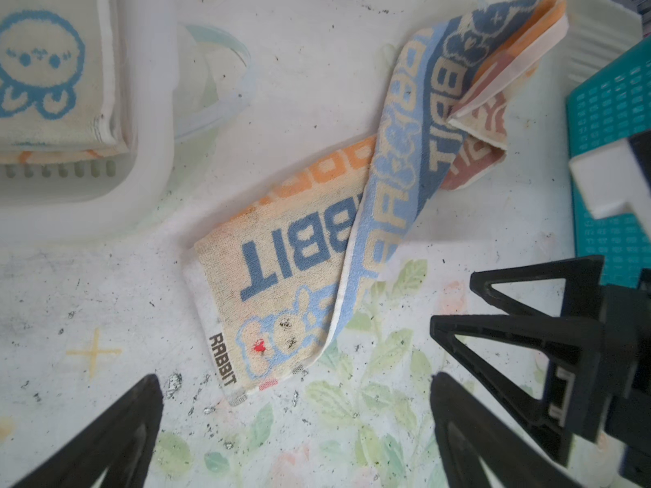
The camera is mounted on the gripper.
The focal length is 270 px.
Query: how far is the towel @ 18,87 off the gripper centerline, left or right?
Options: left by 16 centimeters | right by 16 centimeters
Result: left by 16 centimeters
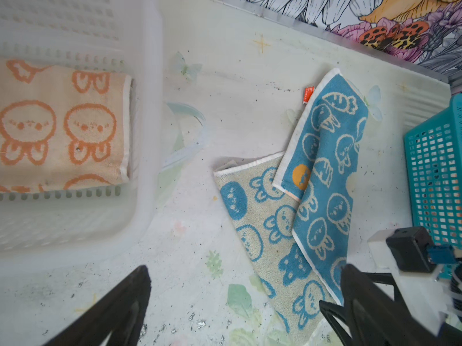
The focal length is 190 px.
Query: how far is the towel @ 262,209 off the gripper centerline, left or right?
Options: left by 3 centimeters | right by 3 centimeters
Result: right by 3 centimeters
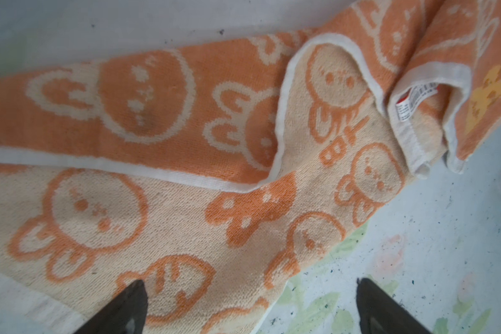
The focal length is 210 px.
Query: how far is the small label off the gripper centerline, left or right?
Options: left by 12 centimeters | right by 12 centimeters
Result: right by 12 centimeters
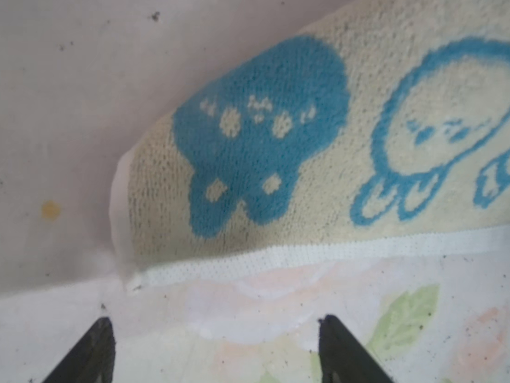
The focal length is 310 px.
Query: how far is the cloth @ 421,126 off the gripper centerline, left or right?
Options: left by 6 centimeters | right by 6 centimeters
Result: right by 6 centimeters
